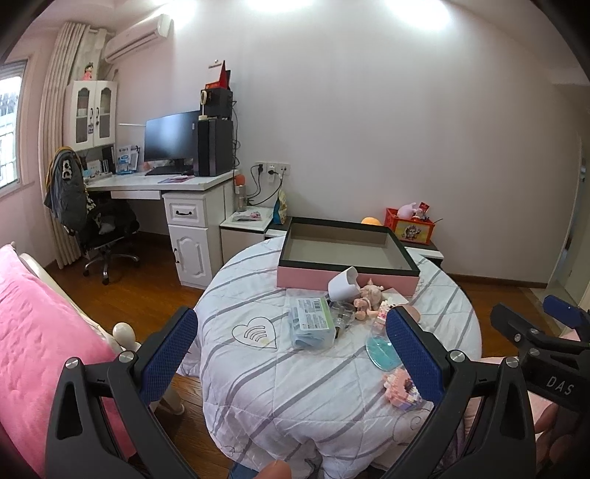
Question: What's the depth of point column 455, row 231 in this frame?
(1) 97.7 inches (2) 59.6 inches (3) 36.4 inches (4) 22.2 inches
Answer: 2

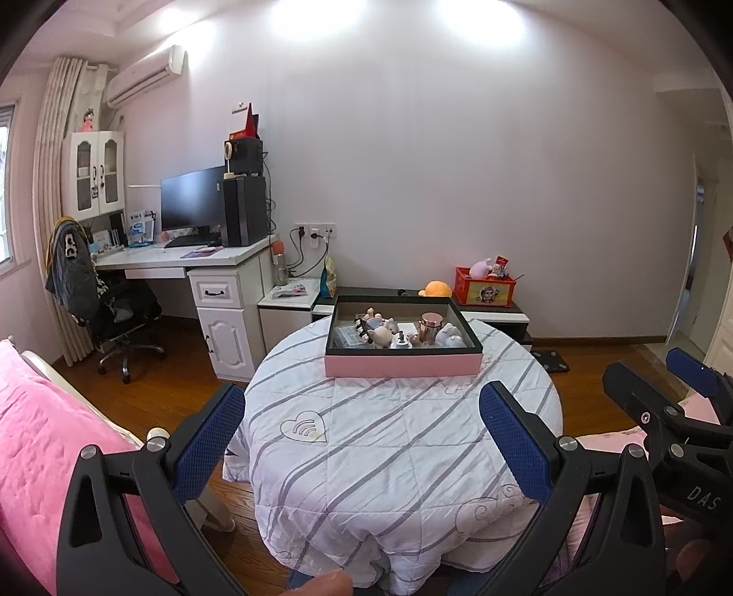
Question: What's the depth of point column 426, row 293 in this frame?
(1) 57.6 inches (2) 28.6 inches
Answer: 1

